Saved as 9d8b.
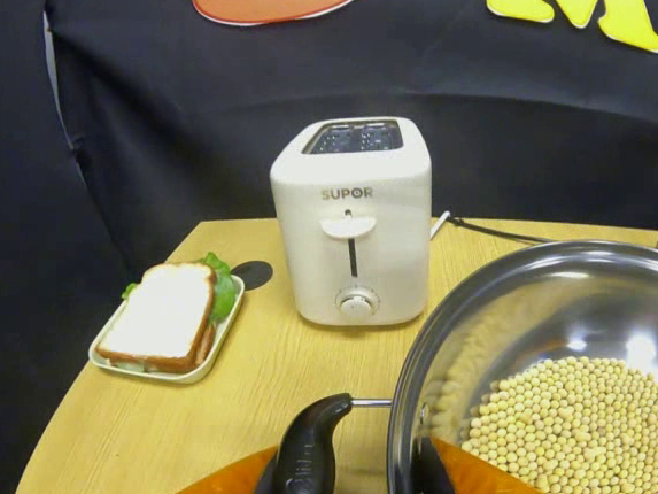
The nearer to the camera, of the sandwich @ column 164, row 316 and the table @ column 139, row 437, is the table.
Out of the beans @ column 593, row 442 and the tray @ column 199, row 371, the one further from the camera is the tray.
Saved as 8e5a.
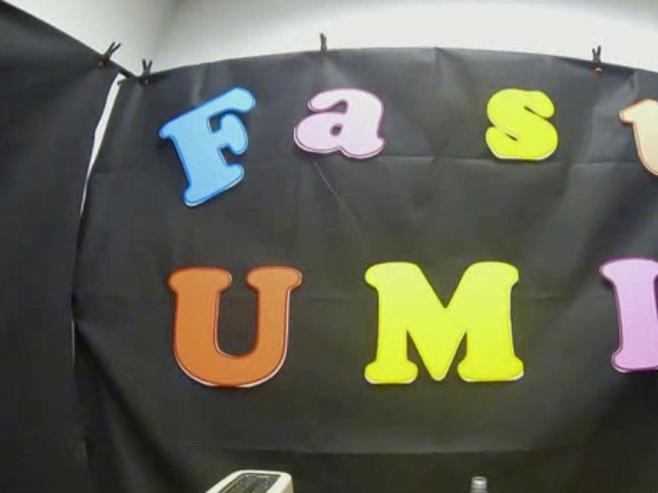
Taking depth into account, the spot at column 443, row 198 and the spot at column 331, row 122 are 376 millimeters apart.
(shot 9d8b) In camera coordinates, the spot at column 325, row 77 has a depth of 494 millimeters.
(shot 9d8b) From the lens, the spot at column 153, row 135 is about 532 millimeters away.
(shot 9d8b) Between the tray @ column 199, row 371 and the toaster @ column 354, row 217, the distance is 182 millimeters.
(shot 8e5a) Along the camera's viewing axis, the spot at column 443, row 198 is 1054 millimeters out.
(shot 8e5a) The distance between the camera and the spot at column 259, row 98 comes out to 1235 millimeters.
